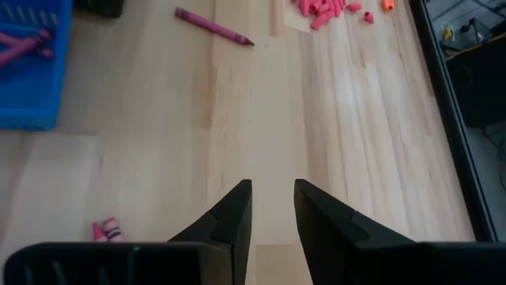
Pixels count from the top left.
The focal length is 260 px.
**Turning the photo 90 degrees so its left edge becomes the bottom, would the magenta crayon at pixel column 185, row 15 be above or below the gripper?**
Below

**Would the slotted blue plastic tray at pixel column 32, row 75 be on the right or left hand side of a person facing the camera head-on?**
Right

